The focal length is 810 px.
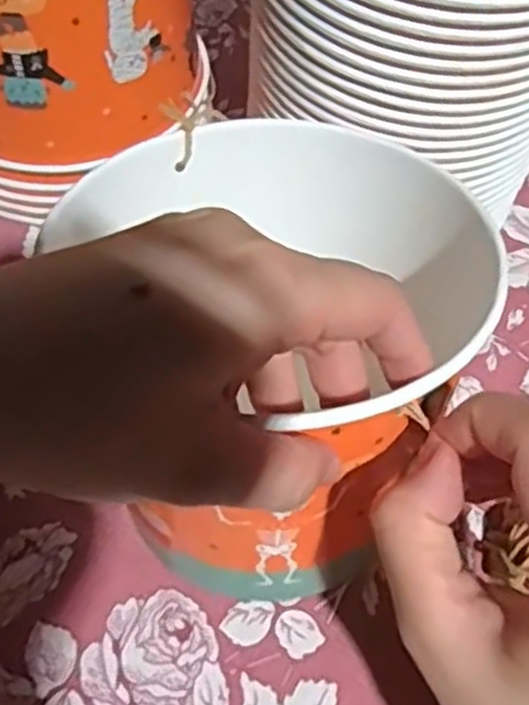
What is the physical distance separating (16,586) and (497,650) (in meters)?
0.231

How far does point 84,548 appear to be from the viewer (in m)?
0.384

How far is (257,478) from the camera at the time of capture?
0.218 m

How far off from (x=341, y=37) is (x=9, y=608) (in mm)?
287

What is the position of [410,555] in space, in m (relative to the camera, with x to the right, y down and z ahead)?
(0.041, 0.055, 0.232)

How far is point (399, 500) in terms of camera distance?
23.4 cm

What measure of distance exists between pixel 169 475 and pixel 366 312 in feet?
0.218

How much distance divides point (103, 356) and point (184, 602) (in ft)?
0.684

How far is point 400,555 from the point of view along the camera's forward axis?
0.763 ft

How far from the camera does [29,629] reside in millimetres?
368

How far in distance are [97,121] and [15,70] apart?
0.159 ft

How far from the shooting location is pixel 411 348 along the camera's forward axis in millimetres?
243

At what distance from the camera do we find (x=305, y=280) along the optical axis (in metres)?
0.204

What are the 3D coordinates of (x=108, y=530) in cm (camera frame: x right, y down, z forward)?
(-7.0, 7.9, 38.7)

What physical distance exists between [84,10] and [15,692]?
0.293 meters

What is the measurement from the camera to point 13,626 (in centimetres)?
36.8

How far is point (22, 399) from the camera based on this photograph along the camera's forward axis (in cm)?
19.4

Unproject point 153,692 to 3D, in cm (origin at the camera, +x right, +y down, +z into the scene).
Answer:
(-4.5, 13.8, 35.7)
